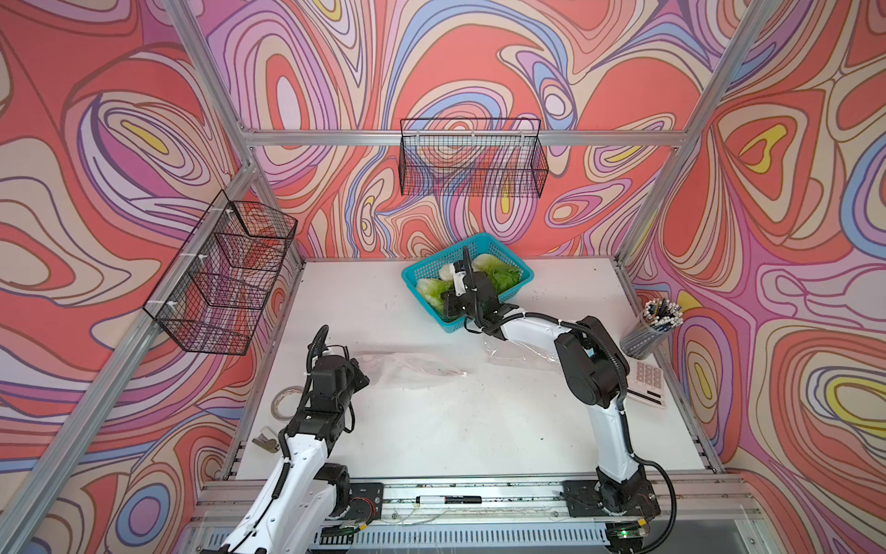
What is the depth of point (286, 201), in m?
1.066
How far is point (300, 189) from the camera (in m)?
1.040
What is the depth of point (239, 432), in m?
0.894
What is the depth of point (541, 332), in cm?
63.8
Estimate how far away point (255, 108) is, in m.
0.860
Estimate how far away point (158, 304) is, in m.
0.630
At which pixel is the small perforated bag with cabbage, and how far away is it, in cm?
(408, 370), 75.6 cm
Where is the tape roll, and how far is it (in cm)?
(283, 391), 88.7 cm
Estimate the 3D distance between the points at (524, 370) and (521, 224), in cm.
50.2
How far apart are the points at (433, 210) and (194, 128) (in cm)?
64.0
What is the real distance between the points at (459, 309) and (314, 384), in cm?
39.7
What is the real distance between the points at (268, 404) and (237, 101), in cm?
77.0
